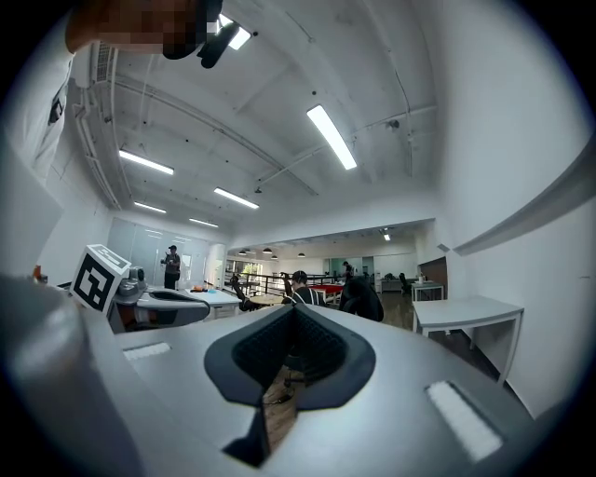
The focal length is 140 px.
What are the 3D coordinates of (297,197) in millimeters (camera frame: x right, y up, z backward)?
(-4, 1183, -4354)

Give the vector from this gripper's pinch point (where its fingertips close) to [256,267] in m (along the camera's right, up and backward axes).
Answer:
(-1.580, -1.207, -5.110)

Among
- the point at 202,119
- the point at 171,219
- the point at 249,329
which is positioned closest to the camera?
the point at 249,329

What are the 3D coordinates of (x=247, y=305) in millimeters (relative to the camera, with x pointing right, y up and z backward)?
(-1078, -1496, -2723)

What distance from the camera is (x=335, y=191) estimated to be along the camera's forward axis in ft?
11.71

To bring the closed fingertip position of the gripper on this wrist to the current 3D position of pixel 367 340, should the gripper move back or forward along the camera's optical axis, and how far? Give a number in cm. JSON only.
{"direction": "back", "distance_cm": 5.0}

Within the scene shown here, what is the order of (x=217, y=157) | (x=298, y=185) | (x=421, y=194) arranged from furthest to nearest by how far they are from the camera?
(x=298, y=185), (x=217, y=157), (x=421, y=194)

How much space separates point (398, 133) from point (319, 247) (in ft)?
14.13

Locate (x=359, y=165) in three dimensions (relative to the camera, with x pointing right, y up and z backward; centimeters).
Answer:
(134.7, 151.3, -270.6)

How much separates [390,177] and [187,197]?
267.07 inches

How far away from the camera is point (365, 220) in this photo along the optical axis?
9.692 ft

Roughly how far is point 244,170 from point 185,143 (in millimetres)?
1548

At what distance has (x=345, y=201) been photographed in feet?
11.00

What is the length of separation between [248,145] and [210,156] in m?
1.25

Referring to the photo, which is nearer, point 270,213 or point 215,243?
point 270,213

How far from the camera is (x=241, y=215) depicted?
615.7cm

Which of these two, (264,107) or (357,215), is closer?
(264,107)

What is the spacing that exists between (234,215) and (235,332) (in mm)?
6747

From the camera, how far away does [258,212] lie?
18.061ft

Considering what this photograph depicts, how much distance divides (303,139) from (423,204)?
2659 mm

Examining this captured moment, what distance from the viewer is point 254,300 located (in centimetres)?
205.1

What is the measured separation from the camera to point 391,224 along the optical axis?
2.59m

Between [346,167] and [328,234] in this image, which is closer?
[346,167]

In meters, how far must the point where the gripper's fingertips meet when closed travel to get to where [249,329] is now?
0.04

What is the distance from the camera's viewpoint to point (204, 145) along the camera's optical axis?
2.40 m

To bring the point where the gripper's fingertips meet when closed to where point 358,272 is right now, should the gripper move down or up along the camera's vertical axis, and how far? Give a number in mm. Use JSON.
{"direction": "down", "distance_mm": 1459}

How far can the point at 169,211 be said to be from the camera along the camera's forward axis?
4558 millimetres
